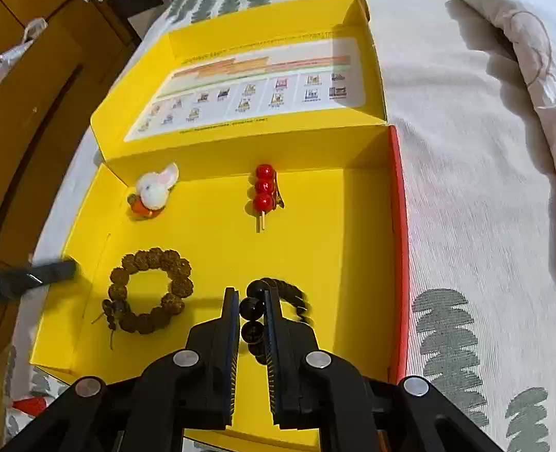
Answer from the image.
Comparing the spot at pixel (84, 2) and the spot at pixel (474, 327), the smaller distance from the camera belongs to the spot at pixel (474, 327).
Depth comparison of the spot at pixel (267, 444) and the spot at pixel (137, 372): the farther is the spot at pixel (137, 372).
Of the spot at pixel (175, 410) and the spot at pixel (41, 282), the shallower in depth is the spot at pixel (175, 410).
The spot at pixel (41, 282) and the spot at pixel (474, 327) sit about 12 in from each other.
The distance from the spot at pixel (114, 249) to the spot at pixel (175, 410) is 13 in.
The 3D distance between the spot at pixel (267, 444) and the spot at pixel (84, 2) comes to 68 in.
